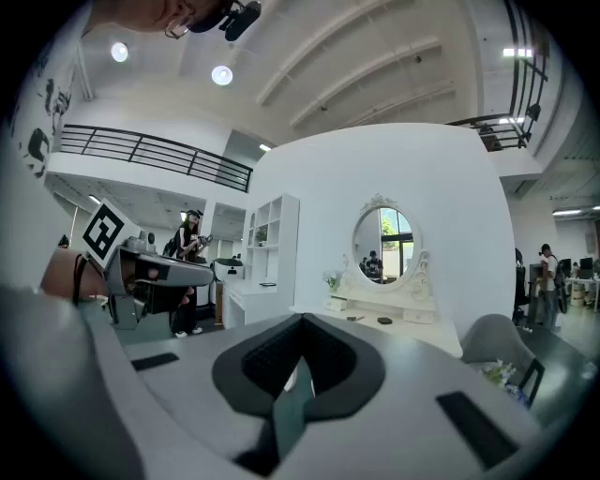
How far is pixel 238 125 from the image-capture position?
342.2 centimetres

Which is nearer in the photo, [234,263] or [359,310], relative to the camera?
[359,310]

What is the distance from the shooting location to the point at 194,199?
272.4cm

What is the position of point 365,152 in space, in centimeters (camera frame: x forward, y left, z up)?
(112.6, -59.1, 84.8)

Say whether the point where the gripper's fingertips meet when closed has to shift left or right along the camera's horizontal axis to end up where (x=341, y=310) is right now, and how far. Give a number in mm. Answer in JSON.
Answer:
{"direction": "right", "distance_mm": 281}

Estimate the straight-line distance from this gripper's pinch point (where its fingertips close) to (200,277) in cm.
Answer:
14.7

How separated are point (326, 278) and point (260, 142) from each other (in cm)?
489.2

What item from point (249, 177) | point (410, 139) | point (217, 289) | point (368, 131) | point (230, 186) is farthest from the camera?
point (249, 177)

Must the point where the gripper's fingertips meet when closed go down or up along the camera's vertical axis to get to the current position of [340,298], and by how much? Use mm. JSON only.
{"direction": "down", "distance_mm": 366}

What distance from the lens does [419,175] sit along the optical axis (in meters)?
0.774

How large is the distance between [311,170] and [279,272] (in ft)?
4.271

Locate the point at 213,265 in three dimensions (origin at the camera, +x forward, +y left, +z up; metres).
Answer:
(2.378, 1.658, -0.428)

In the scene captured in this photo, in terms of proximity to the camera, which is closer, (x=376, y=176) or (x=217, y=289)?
(x=376, y=176)

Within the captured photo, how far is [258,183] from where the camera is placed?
2.976 meters

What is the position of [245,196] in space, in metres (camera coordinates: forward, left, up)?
(3.406, 1.464, 1.202)

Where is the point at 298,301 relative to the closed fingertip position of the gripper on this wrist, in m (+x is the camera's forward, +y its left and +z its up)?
(1.435, 0.031, -0.614)

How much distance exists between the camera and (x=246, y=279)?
2092 mm

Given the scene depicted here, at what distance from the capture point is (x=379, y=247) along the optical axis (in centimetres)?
97.4

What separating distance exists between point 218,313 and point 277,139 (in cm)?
501.3

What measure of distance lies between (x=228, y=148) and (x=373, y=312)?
519.1 centimetres

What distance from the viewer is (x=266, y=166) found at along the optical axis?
283.9 centimetres

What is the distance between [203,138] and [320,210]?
4113mm

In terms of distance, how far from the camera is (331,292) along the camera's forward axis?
114.2 centimetres

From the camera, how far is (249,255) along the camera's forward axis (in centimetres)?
215.3

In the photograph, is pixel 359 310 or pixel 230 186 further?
pixel 230 186

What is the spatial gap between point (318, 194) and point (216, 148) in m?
3.684

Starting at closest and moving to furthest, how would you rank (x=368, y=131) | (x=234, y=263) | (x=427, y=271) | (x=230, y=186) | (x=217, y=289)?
(x=427, y=271), (x=368, y=131), (x=217, y=289), (x=234, y=263), (x=230, y=186)
